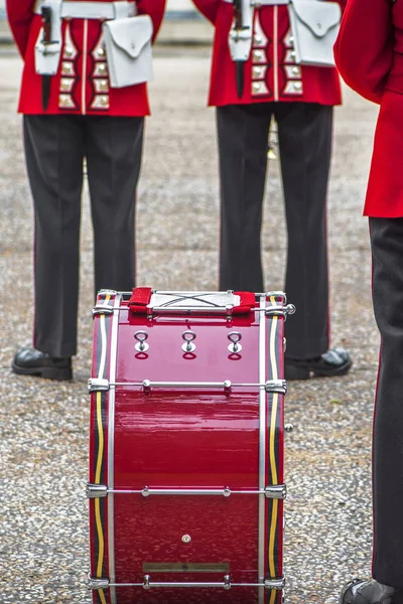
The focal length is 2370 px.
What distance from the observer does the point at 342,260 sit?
12.0 meters

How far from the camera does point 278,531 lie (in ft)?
15.6

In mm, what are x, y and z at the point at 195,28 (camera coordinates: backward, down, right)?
(-40125, -4623, -94)

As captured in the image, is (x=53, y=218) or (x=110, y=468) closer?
(x=110, y=468)

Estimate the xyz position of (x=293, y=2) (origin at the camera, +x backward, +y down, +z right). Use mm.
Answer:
(-7848, -991, 305)

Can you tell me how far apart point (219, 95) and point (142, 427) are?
351cm

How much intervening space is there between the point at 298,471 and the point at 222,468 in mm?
2168

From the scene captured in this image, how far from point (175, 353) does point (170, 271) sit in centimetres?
676

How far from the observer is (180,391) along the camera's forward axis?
4.77 metres

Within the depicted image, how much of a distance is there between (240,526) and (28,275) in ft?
22.2

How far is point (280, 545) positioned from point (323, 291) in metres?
3.73

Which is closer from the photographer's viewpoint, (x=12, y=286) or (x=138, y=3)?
(x=138, y=3)

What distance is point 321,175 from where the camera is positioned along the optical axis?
8.27m

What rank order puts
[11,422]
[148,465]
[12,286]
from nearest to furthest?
[148,465], [11,422], [12,286]

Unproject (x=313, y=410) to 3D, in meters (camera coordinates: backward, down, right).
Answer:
(-7.85, 0.36, 0.37)

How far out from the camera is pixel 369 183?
483cm

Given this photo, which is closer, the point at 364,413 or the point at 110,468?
the point at 110,468

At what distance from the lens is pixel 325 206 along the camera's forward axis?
845 centimetres

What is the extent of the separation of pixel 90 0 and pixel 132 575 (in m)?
3.41

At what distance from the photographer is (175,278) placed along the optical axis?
1130 centimetres

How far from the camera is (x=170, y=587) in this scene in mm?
4836

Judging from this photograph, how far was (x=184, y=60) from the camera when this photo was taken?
1230 inches

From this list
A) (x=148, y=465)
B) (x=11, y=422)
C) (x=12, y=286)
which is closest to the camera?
(x=148, y=465)
